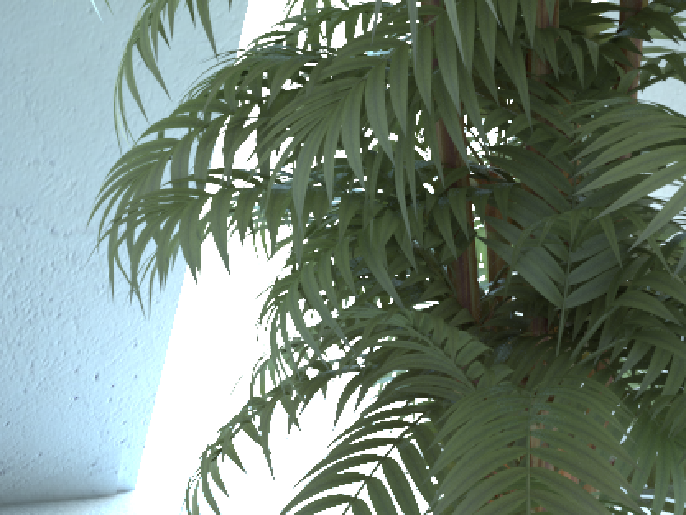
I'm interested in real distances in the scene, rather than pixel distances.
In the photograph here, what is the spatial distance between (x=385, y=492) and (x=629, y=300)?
10.4 inches

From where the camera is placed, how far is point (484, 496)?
1065 millimetres

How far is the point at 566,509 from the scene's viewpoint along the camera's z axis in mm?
1043

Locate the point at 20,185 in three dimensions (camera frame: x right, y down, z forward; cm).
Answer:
(-56, -12, 249)

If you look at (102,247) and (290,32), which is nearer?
(290,32)

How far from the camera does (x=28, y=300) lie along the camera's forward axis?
2.72m

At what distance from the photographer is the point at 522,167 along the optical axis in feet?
4.29

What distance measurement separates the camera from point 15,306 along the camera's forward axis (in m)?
2.72

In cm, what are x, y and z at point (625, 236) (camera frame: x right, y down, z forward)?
(24, -2, 130)

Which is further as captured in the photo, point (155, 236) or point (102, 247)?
point (102, 247)

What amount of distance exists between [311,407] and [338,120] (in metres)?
2.66

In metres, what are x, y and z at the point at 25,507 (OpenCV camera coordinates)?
(-0.69, 0.54, 3.18)

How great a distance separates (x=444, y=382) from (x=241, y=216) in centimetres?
28

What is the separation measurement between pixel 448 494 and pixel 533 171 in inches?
13.6

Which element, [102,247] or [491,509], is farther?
[102,247]

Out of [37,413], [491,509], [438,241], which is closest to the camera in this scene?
[491,509]

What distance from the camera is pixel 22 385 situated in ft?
9.53

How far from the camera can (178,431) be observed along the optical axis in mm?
3580

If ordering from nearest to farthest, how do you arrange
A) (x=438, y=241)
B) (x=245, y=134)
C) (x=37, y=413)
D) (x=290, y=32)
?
(x=245, y=134) < (x=438, y=241) < (x=290, y=32) < (x=37, y=413)

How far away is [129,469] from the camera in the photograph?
127 inches

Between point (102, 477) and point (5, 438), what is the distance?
0.93 feet

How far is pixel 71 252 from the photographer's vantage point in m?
2.66

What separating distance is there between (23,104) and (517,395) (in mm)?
1376
